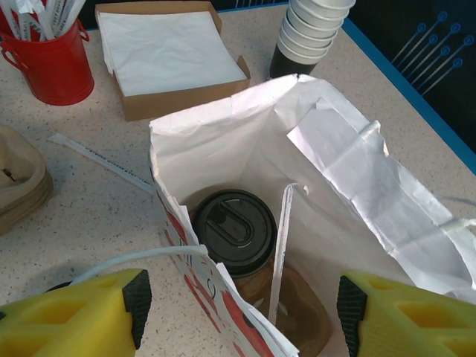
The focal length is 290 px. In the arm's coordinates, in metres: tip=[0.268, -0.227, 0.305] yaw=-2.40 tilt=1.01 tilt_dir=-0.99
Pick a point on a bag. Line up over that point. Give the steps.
Bag: at (223, 141)
Where the gripper would land: (180, 326)
Error right in the picture ≈ 0.007 m
Error up in the picture ≈ 0.121 m
Picture right, in the arm's axes = (cos(yaw), sin(yaw)) = (cos(-2.40), sin(-2.40)) = (-0.737, -0.675)
Picture up, in the arm's axes = (-sin(yaw), cos(yaw)) = (0.675, -0.737)
Move = error right × picture right + error up × picture up = 0.007 × (-0.737, -0.675) + 0.121 × (0.675, -0.737) = (0.077, -0.094) m
Goal = tip + move = (0.268, -0.227) + (0.077, -0.094) = (0.345, -0.321) m
Length of the move = √(0.077² + (-0.094)²) = 0.122 m
Lined up to begin with (within 0.02 m)? 0.122 ≥ 0.02, so no
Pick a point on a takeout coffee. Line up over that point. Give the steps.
Takeout coffee: at (234, 226)
Where the gripper would land: (180, 326)
Error right in the picture ≈ 0.035 m
Error up in the picture ≈ 0.084 m
Picture right, in the arm's axes = (cos(yaw), sin(yaw)) = (cos(-2.40), sin(-2.40)) = (-0.737, -0.675)
Picture up, in the arm's axes = (-sin(yaw), cos(yaw)) = (0.675, -0.737)
Move = error right × picture right + error up × picture up = 0.035 × (-0.737, -0.675) + 0.084 × (0.675, -0.737) = (0.031, -0.086) m
Goal = tip + move = (0.268, -0.227) + (0.031, -0.086) = (0.299, -0.313) m
Length of the move = √(0.031² + (-0.086)²) = 0.091 m
Lined up to begin with (within 0.02 m)? 0.091 ≥ 0.02, so no
